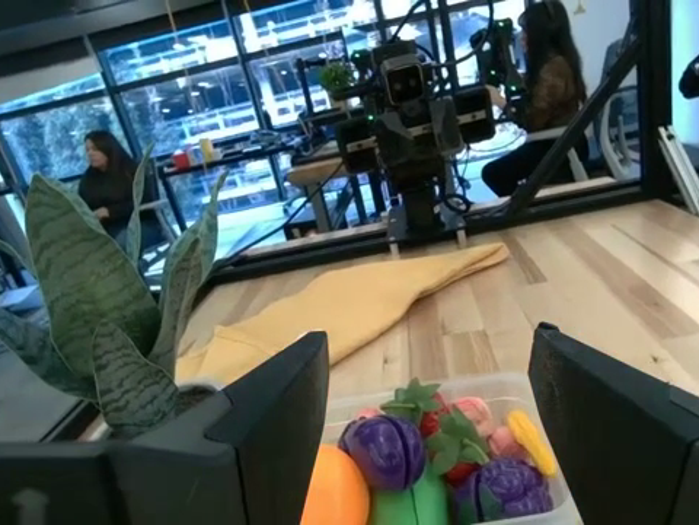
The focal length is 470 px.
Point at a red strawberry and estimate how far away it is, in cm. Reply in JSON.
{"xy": [430, 417], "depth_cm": 28.3}
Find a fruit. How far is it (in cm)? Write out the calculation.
Position in the image: (382, 442)
Endpoints: (364, 418), (413, 483)
Size in pixels = sqrt((413 - 364)^2 + (483 - 418)^2) = 81 px
Physical size: about 4.2 cm
Depth = focal length * physical size / size in pixels = 470 * 4.2 / 81 = 24.4 cm
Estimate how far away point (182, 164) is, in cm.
407.9
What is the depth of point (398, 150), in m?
0.557
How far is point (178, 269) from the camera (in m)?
0.268
